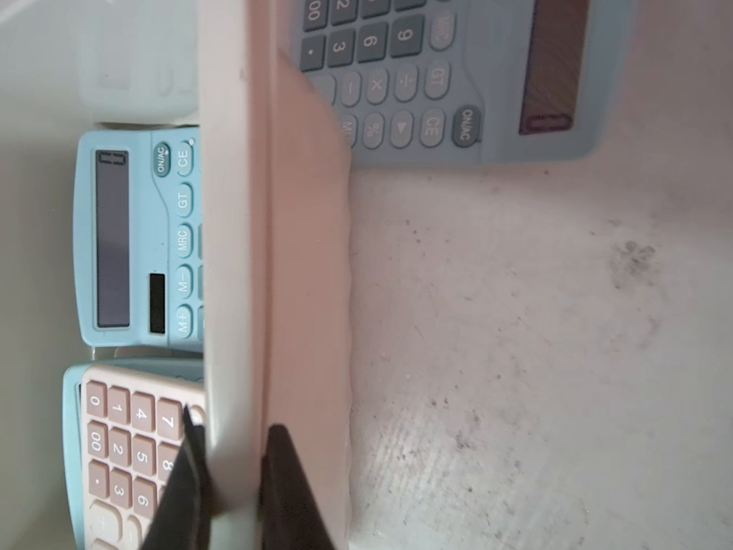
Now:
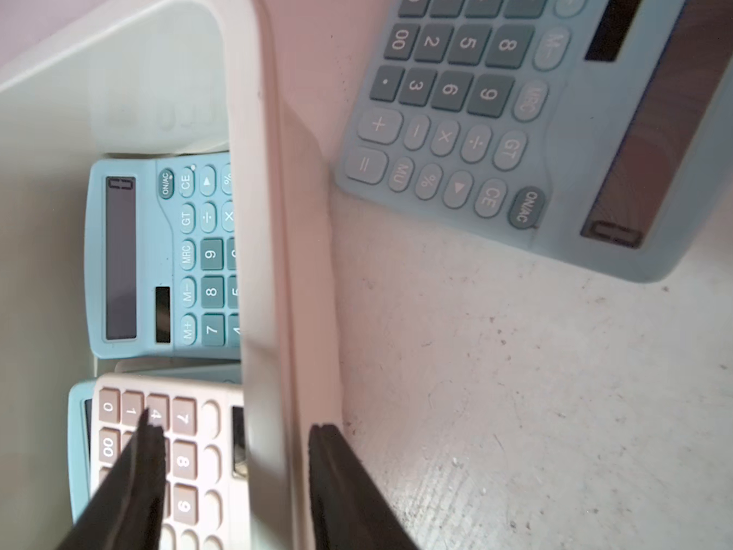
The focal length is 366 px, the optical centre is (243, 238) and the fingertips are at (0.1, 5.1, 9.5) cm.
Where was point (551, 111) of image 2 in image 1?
[463, 33]
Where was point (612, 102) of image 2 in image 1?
[512, 10]
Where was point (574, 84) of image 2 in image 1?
[476, 4]
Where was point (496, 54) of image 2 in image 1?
out of view
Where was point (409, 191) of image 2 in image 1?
[358, 145]
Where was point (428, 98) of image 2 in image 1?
[353, 55]
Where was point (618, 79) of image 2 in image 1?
out of view
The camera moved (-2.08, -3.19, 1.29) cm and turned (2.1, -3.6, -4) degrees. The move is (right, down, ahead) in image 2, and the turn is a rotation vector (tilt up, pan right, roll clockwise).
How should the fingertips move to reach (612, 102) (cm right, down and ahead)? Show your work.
Match in image 1: (512, 10)
Lens distortion: small
Without the rotation = (512, 10) rotated by (-2.1, 3.6, 4) degrees = (558, 38)
Disparity in y = 38 - 102 = -64 px
Pixels from centre = 38 - 238 = -200 px
Depth = (focal length * move down - pixels from centre * move ahead) / disparity = (366 * (-3.19) - (-200) * 1.29) / (-64) = (-1167.54 - (-258)) / (-64) = -909.54 / (-64) = 14.2 cm
Right of the camera ~ 14.4 cm
Down from the camera ~ -4.9 cm
Offset = (right, down, depth) - fingertips = (14.4, -4.9, 14.2) - (0.1, 5.1, 9.5) = (14.3, -10.0, 4.7) cm
If I closed now, would that point be between the fingertips? no
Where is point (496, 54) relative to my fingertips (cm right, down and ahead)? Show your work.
Match in image 1: out of view, so can't triangulate
Depth by eye ~ 17.6 cm
Right of the camera ~ 12.2 cm
Down from the camera ~ -8.3 cm
Offset = (right, down, depth) - fingertips = (12.2, -8.3, 17.6) - (0.1, 5.1, 9.5) = (12.1, -13.4, 8.1) cm
If I closed now, would that point be between the fingertips? no
